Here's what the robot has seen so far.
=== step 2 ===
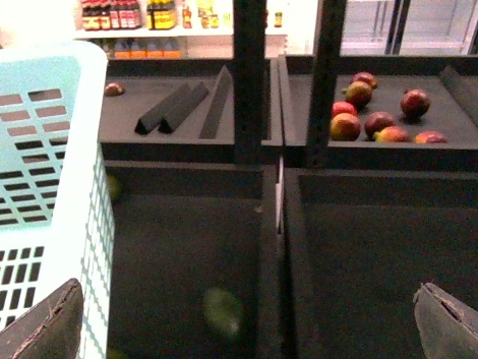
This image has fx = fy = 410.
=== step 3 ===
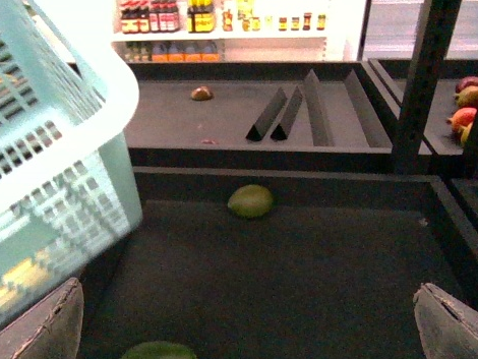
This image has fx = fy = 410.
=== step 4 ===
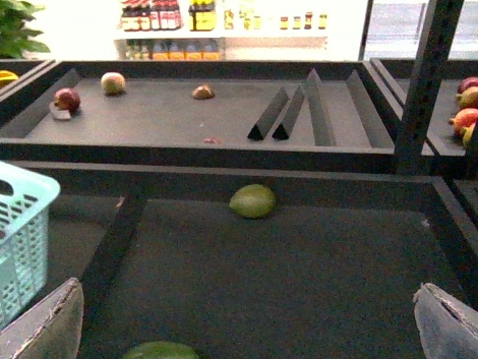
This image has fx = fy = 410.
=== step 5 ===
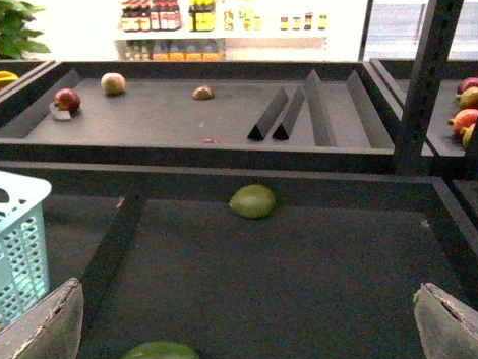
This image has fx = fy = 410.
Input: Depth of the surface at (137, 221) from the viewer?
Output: approximately 0.812 m
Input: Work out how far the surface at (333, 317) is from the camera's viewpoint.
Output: approximately 0.605 m
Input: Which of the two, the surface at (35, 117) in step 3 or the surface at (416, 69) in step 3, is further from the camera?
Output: the surface at (416, 69) in step 3
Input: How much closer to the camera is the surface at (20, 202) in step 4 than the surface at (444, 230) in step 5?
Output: 0.170 m
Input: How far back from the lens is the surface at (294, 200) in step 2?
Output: approximately 0.759 m
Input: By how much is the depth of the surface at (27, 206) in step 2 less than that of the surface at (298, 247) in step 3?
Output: 0.354 m
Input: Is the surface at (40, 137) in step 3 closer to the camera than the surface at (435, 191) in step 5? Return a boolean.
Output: true
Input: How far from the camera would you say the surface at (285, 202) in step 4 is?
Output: approximately 0.861 m
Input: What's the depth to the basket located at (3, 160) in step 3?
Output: approximately 0.442 m
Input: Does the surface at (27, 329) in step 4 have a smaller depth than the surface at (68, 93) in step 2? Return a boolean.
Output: true
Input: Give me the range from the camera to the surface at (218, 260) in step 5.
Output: approximately 0.715 m
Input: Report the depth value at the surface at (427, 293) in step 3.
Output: approximately 0.097 m
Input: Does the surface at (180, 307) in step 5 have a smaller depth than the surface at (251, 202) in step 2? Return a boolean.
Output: true
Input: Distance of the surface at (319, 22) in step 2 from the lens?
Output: approximately 0.699 m
